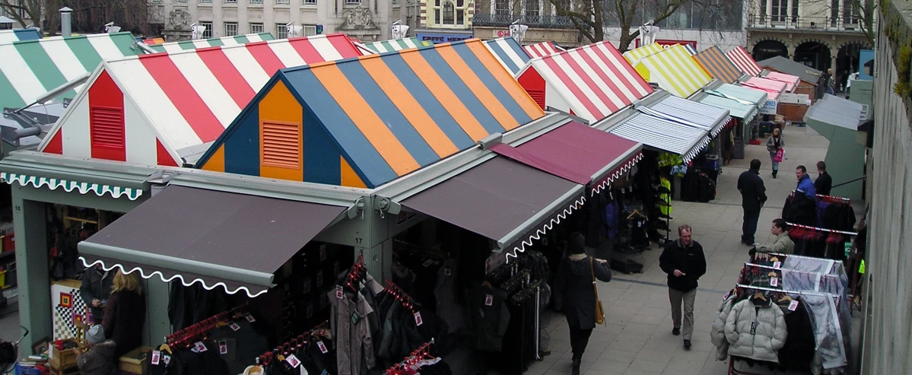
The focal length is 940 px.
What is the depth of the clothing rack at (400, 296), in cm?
816.4
